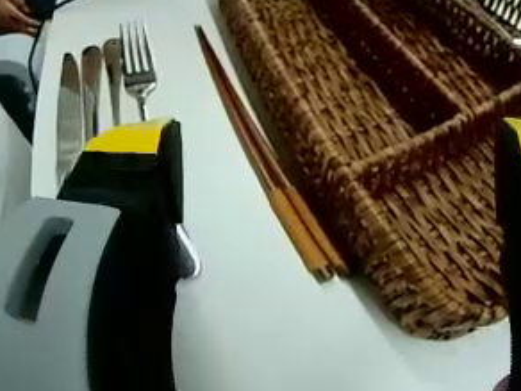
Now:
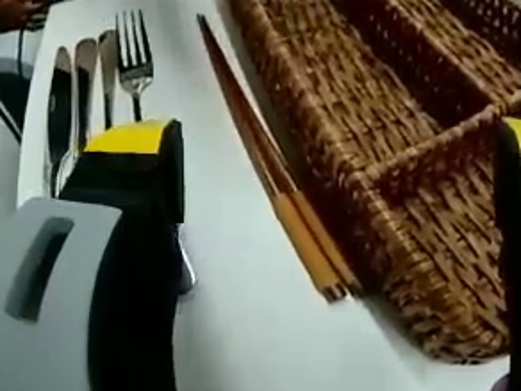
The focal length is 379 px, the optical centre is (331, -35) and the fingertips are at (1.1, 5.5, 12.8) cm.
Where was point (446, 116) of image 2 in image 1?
[421, 123]
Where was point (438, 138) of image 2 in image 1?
[412, 141]
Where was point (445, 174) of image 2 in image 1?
[419, 173]
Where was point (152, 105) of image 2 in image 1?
[155, 109]
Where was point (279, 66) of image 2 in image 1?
[274, 76]
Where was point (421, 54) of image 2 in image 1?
[400, 67]
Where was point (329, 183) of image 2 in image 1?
[318, 179]
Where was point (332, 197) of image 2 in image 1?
[321, 192]
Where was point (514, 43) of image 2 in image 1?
[485, 59]
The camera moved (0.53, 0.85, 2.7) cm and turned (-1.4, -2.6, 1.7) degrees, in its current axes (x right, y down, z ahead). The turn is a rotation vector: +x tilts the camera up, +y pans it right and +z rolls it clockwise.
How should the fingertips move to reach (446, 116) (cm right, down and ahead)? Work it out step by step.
Match in image 1: (421, 123)
Lens distortion: too large to triangulate
Depth: about 19.7 cm
Right of the camera: about 6.6 cm
Down from the camera: about 8.7 cm
Offset = (right, down, depth) - fingertips = (6.6, 8.7, 19.7) - (1.1, 5.5, 12.8) = (5.5, 3.2, 6.9) cm
Between the fingers? no
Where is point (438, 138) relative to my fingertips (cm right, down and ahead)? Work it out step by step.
Match in image 1: (412, 141)
Lens distortion: too large to triangulate
Depth: about 14.3 cm
Right of the camera: about 4.5 cm
Down from the camera: about 7.3 cm
Offset = (right, down, depth) - fingertips = (4.5, 7.3, 14.3) - (1.1, 5.5, 12.8) = (3.4, 1.8, 1.5) cm
Between the fingers? no
